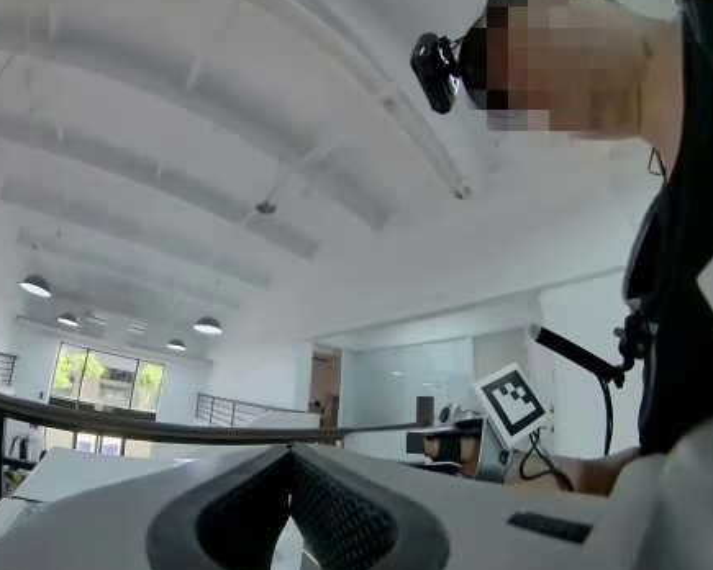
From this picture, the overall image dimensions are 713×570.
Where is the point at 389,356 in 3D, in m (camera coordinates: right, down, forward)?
(0.729, 1.494, 5.229)

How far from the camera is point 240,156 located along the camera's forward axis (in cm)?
267.7

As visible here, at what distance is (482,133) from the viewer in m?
2.371

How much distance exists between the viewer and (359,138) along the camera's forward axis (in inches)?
102.44

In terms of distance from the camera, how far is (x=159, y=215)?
324.5 cm

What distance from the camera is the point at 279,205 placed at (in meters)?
3.487

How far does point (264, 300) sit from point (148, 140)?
3.699 m

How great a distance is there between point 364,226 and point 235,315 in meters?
3.919

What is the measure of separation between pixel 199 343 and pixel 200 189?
4568mm

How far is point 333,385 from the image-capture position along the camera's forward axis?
17.578 feet

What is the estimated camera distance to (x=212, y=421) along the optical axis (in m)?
4.986

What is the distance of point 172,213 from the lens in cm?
328.9

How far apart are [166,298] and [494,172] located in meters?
6.753

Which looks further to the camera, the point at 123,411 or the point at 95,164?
the point at 123,411

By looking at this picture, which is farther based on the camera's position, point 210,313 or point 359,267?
point 210,313

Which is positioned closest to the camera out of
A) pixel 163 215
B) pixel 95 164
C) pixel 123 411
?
pixel 95 164

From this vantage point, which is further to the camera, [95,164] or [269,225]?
[269,225]

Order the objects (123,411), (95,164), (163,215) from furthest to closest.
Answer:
(123,411) → (163,215) → (95,164)

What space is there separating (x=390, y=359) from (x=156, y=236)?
206.25 inches

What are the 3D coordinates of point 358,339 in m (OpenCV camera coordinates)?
(0.056, 1.144, 5.173)

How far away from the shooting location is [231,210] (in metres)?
3.427

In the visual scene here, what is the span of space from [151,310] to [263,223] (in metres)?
4.366

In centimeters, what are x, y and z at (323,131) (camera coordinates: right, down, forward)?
(-28.0, -165.2, 249.9)
